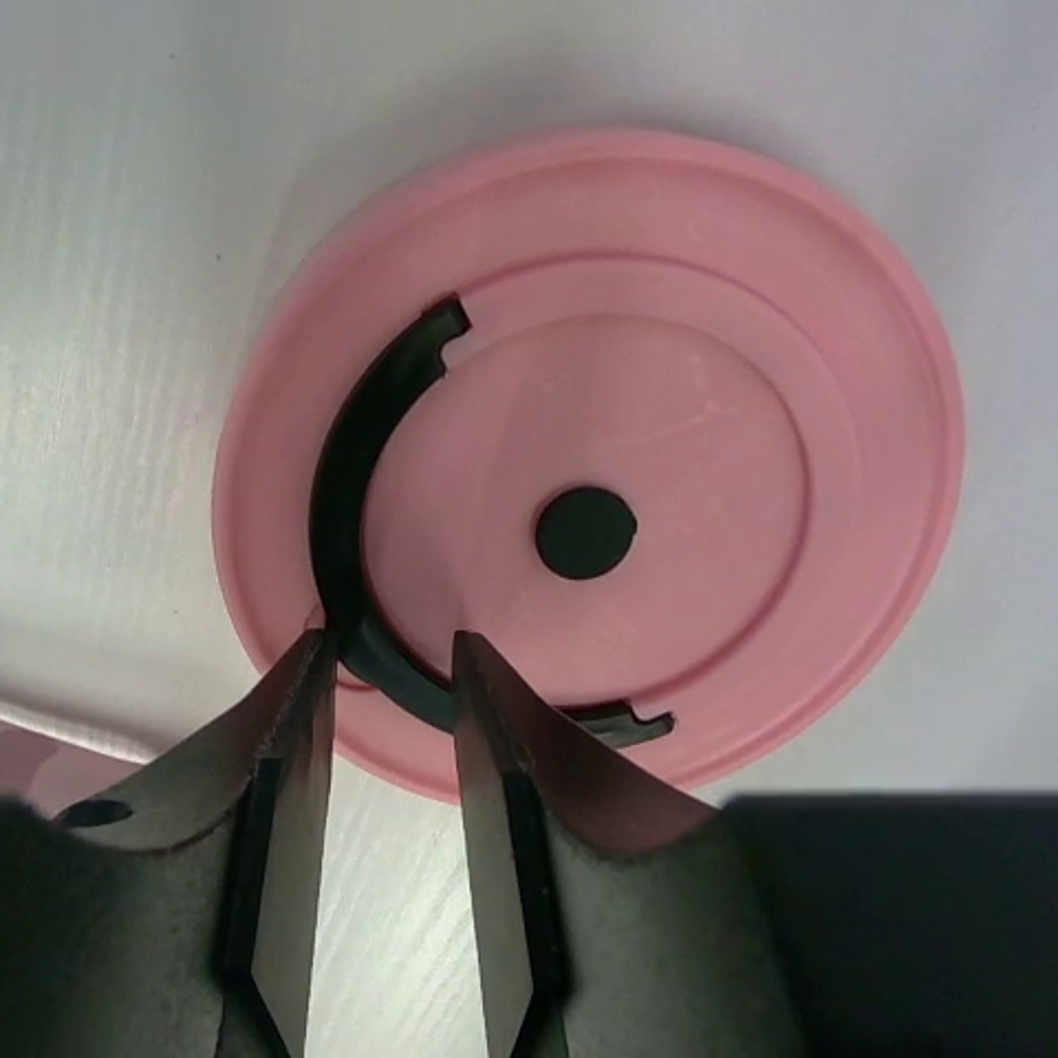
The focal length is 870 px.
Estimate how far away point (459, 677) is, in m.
0.129
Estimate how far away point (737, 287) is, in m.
0.134
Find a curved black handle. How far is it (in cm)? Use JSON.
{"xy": [408, 364], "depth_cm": 13.8}
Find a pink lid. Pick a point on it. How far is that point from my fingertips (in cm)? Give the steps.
Where the fingertips would meet: at (390, 651), depth ≈ 14.9 cm
Pink lid: at (704, 342), depth ≈ 13.9 cm
Forward = object depth - fingertip depth = 13.9 - 14.9 = -1.0 cm
Right of the fingertips ≈ 5.1 cm
Down from the fingertips ≈ -5.1 cm
Straight-line distance = √(forward² + right² + down²) = √((-1.0)² + 5.1² + (-5.1)²) = 7.3 cm
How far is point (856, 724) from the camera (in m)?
0.187
